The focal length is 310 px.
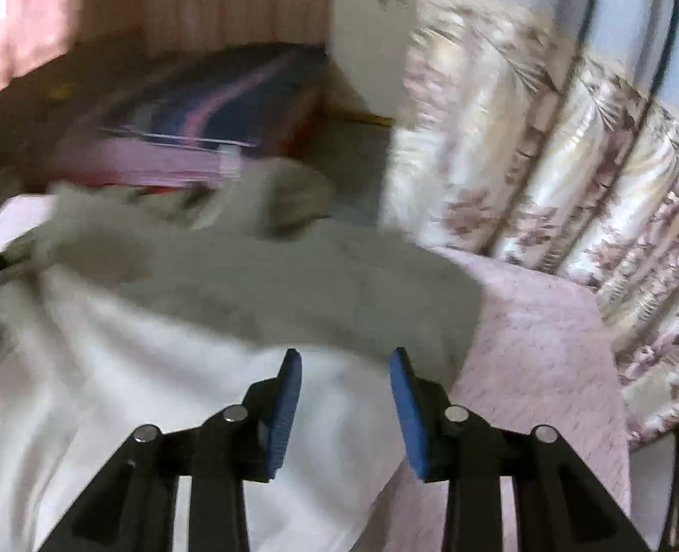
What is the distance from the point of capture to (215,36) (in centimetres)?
218.4

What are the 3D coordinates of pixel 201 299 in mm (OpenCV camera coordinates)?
(-86, 14, 178)

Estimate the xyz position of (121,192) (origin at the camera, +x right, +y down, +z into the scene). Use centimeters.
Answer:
(-26.4, -10.0, 29.5)

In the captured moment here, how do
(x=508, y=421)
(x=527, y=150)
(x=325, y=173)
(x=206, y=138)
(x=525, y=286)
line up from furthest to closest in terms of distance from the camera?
(x=325, y=173)
(x=206, y=138)
(x=525, y=286)
(x=527, y=150)
(x=508, y=421)

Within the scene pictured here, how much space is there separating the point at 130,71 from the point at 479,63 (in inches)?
116.53

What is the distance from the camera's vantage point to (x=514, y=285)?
0.271m

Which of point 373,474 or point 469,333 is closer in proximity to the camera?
point 373,474

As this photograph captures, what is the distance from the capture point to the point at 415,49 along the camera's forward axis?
0.771 feet

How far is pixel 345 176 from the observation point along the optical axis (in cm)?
168.7

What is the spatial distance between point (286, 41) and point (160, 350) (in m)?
3.078

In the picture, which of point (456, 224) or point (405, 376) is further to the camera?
point (456, 224)

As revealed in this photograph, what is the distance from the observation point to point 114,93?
4.327 ft

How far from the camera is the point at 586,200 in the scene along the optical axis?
0.773 ft

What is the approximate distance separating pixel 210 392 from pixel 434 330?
13.2 centimetres

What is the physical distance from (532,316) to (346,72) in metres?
2.296

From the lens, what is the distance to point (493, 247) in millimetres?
307

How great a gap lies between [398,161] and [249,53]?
2.291 m

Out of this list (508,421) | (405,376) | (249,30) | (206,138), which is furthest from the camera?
(249,30)

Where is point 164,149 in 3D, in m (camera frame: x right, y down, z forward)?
(-0.712, -0.514, 1.032)

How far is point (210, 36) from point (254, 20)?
513 millimetres

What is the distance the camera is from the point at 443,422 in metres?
0.072

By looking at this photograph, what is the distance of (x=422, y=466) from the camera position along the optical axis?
0.063 metres

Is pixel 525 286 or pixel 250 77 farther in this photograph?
pixel 250 77
